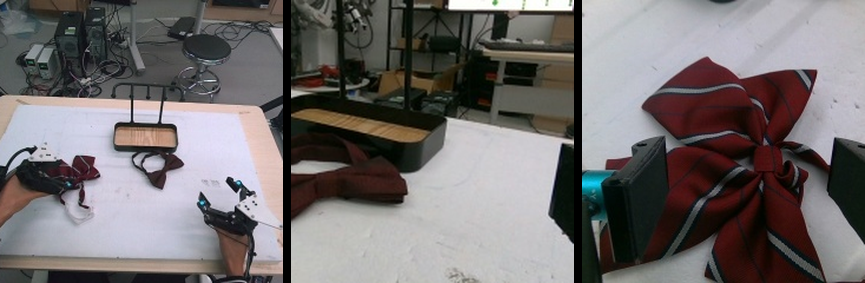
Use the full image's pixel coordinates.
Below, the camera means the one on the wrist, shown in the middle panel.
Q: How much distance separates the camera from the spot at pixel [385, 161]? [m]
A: 0.278 m, roughly.
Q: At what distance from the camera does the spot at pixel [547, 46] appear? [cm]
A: That's 153.8 cm.
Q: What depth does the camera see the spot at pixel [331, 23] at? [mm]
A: The camera is 2722 mm from the spot at pixel [331, 23].
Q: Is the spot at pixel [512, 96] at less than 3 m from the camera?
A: yes
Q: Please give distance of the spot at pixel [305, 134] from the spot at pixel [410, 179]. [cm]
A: I'd say 11.6 cm.
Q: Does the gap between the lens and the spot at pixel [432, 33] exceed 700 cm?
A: no
